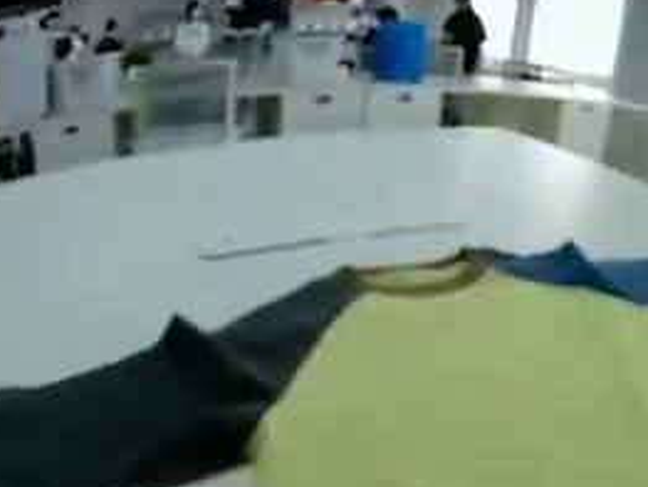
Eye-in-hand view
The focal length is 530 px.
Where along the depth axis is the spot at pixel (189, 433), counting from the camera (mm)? ~268 millimeters
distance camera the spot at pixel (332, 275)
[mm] ~448 millimeters
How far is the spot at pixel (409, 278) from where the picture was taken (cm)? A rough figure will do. ~44 centimeters
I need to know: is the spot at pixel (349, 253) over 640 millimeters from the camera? no
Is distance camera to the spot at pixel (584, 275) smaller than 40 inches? yes
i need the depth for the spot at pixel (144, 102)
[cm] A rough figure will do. ~215 centimeters
